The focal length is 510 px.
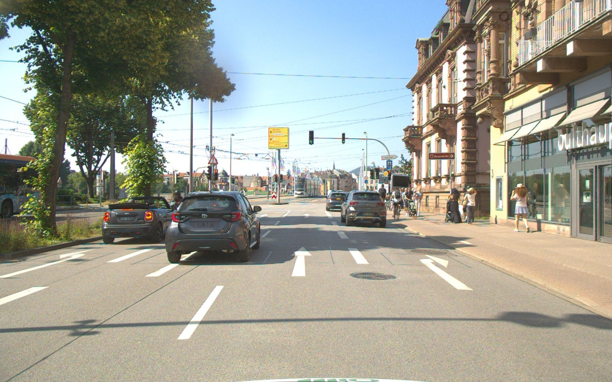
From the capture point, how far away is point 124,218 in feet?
50.2

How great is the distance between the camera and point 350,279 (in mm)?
8716

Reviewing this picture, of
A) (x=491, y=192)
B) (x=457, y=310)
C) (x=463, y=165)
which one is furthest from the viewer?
(x=463, y=165)

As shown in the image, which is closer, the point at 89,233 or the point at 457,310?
the point at 457,310

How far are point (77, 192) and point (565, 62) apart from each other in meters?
50.8

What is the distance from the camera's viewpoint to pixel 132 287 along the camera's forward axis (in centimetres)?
780

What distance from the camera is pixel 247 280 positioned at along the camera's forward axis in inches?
338

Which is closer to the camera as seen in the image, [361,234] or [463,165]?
[361,234]

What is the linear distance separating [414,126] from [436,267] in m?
30.9

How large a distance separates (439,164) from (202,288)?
29709mm

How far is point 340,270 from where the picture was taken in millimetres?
9761

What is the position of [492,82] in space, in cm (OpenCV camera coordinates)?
(809, -445, 2288)

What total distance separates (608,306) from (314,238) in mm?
9986

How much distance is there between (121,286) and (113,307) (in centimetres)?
158

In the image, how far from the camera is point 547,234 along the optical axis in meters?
16.8

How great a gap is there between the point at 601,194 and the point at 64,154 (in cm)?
1628

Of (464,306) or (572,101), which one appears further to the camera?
(572,101)

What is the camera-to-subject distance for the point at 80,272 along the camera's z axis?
9.72 m

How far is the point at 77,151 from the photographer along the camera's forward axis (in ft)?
182

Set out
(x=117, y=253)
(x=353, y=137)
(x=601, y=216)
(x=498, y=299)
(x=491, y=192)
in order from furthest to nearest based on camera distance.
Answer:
(x=353, y=137) → (x=491, y=192) → (x=601, y=216) → (x=117, y=253) → (x=498, y=299)

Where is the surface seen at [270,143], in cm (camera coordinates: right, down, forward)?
(-454, -472, 5721)

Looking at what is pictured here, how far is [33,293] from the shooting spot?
7660 millimetres

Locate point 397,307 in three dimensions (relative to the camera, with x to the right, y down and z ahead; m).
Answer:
(1.12, 1.48, 6.68)
